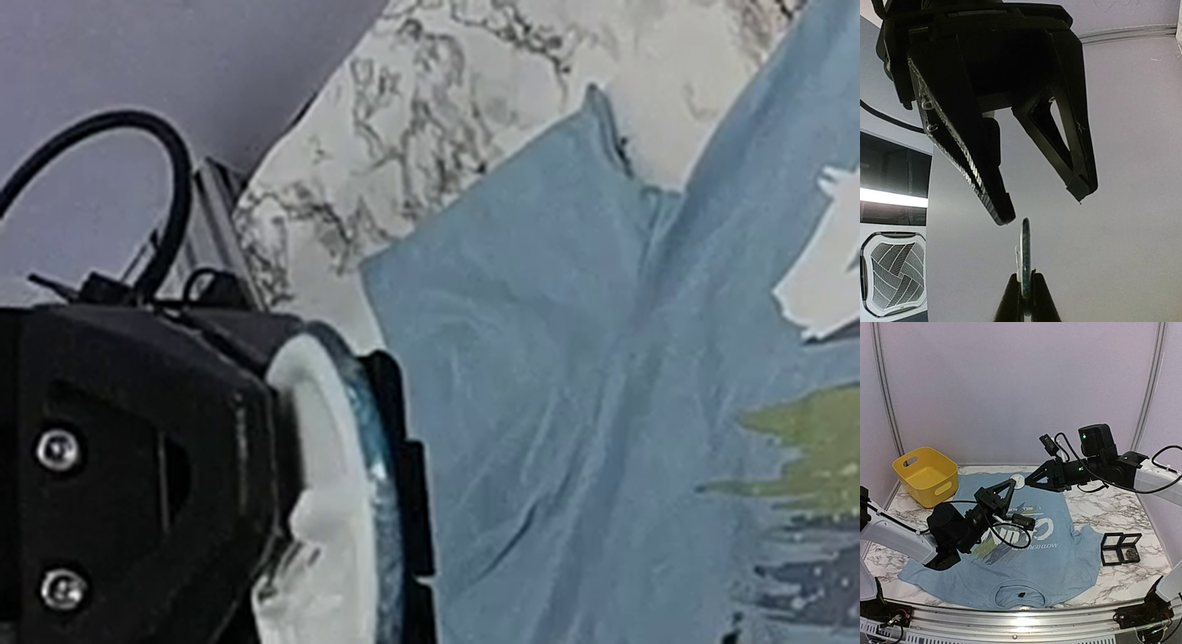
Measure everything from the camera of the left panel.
Between the spot at pixel 652,17 and the round white brooch @ 325,537, the greater distance from the camera belongs to the spot at pixel 652,17.
The range from the camera to the spot at pixel 538,69 is 56.5 centimetres.
The distance from the camera to the spot at pixel 805,289 is 40.5 centimetres.
The segment joining the round white brooch @ 325,537 and the spot at pixel 319,237 has a length of 55.1 centimetres.
